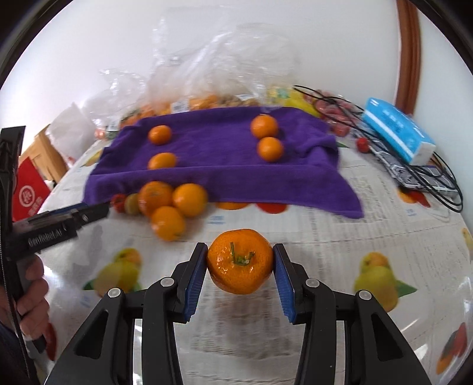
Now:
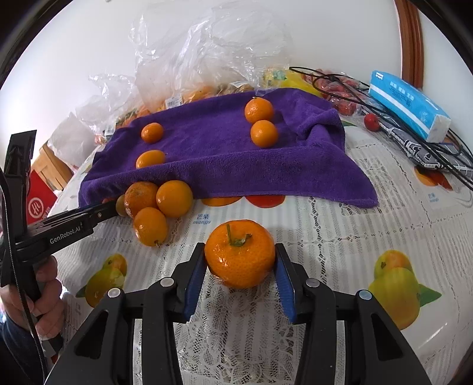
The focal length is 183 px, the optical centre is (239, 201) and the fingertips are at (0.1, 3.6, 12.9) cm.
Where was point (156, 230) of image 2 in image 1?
[175, 227]
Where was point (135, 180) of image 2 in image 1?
[150, 180]
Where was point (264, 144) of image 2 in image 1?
[270, 158]
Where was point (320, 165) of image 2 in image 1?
[318, 181]
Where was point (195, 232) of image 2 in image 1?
[210, 231]
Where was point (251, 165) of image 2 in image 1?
[259, 177]
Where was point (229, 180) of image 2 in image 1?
[239, 188]
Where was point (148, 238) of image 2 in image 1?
[168, 234]
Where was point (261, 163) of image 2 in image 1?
[268, 176]
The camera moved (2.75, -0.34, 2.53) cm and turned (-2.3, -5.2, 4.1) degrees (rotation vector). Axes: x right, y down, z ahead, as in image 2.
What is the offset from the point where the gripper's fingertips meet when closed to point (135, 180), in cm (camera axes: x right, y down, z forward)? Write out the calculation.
In image 1: (150, 180)
Lens distortion: too large to triangulate
Estimated depth ≈ 17.3 cm
Right of the camera ≈ -11.2 cm
Down from the camera ≈ -2.3 cm
Offset = (right, down, depth) - fingertips = (-11.2, -2.3, 17.3) - (0.1, 3.6, 12.9) = (-11.3, -5.9, 4.4) cm
Between the fingers? no
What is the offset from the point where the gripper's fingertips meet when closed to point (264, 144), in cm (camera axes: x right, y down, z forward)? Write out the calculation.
In image 1: (270, 158)
Lens distortion: small
Corrected for the turn = (270, 158) rotated by (2.3, 5.2, -4.1) degrees = (284, 146)
Parallax in x = 284 - 264 = 20 px
Pixels from centre = 284 - 239 = 45 px
Depth = (focal length * move right - pixels from centre * move ahead) / parallax = (183 * 2.75 - 45 * 2.53) / 20 = (503.25 - 113.85) / 20 = 389.4 / 20 = 19.5 cm
Right of the camera ≈ 2.7 cm
Down from the camera ≈ -6.3 cm
Offset = (right, down, depth) - fingertips = (2.7, -6.3, 19.5) - (0.1, 3.6, 12.9) = (2.6, -9.9, 6.6) cm
Between the fingers? no
